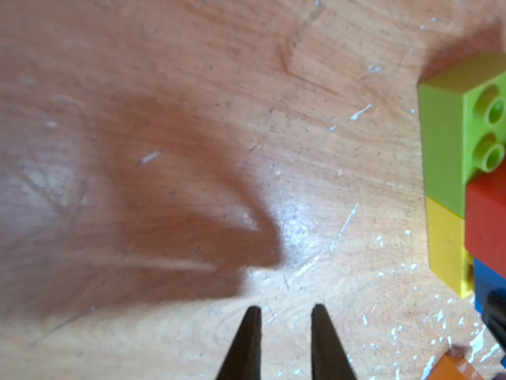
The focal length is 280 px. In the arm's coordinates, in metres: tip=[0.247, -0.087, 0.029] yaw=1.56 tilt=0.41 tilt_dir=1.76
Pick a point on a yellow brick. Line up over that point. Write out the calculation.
Yellow brick: pixel (451, 260)
Spot straight below the gripper: (269, 287)
Offset right in the image ≈ 0.084 m
Offset up in the image ≈ -0.006 m, after correcting for the viewing angle (in raw pixels, the point is above the landing spot)
Image right, in the arm's axes = (cos(yaw), sin(yaw)) = (cos(1.56), sin(1.56)) = (0.011, 1.000)
Image up, in the arm's axes = (-sin(yaw), cos(yaw)) = (-1.000, 0.011)
Move = offset right × image right + offset up × image up = 0.084 × (0.011, 1.000) + (-0.006) × (-1.000, 0.011) = (0.007, 0.084) m
New position = tip + move = (0.247, -0.087) + (0.007, 0.084) = (0.254, -0.003) m
Length of the move = √(0.007² + 0.084²) = 0.084 m
Lined up already (within 0.02 m)? 0.084 ≥ 0.02, so no
